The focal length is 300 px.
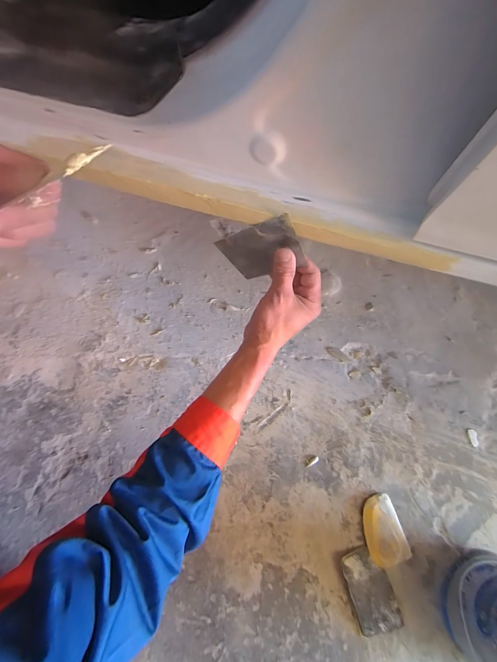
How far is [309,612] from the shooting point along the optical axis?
1.521ft

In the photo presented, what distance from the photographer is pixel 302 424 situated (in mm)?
553

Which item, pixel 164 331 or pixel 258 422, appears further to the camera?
pixel 164 331

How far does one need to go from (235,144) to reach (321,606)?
25.76 inches

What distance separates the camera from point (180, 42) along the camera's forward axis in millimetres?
285

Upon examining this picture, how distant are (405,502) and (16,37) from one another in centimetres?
83.7

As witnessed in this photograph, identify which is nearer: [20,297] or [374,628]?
[374,628]

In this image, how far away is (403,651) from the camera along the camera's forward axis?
0.447 meters

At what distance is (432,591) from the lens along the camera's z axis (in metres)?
0.465

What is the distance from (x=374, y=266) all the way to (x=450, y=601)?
58.1 cm

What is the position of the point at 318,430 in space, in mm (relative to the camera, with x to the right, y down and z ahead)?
(130, 185, 550)

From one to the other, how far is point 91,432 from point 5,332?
29.4cm

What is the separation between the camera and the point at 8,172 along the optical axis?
0.218m

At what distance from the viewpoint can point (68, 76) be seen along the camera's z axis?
0.325 metres

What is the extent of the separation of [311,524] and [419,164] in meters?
0.533

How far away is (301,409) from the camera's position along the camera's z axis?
560 millimetres

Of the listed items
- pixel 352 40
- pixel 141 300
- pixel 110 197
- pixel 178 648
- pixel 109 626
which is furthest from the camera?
pixel 110 197

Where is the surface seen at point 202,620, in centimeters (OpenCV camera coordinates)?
(-7.2, 45.3, 46.1)

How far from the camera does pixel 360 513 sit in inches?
19.90

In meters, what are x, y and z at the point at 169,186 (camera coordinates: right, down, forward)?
(-0.088, -0.161, 0.329)

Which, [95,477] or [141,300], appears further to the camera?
[141,300]

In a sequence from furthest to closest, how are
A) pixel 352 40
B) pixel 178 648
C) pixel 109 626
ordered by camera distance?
pixel 178 648
pixel 109 626
pixel 352 40

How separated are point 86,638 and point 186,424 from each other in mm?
182
